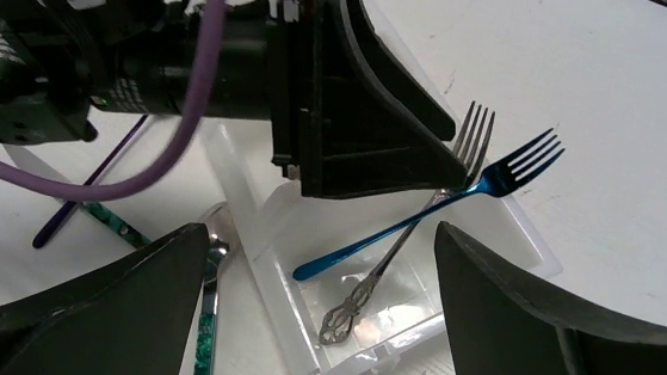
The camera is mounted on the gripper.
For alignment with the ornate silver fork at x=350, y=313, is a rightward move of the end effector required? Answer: Yes
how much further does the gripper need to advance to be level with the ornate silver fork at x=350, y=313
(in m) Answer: 0.063 metres from the fingertips.
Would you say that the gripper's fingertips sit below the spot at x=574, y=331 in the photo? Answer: No.
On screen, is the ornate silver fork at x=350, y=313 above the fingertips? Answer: No.
